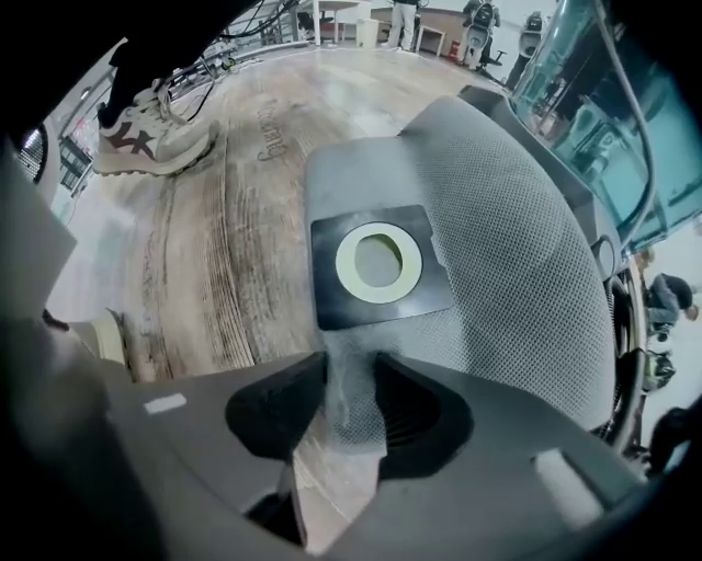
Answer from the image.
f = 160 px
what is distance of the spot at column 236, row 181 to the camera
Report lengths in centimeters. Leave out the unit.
16.1
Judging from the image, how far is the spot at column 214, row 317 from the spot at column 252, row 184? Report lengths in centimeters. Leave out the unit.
14.6
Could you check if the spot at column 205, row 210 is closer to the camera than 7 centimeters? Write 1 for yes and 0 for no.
0
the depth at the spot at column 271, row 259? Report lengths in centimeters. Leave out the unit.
13.6
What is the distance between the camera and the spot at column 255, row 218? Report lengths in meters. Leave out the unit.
0.147
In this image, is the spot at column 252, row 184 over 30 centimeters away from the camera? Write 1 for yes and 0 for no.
0
